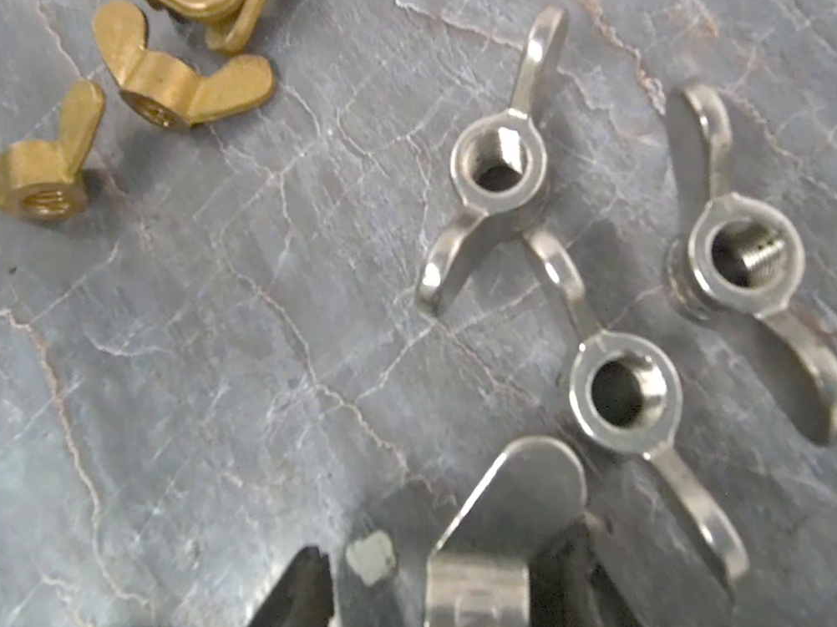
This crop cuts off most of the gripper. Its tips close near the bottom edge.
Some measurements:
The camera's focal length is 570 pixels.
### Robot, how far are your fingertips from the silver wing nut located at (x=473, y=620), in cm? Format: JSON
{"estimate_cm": 1.5}

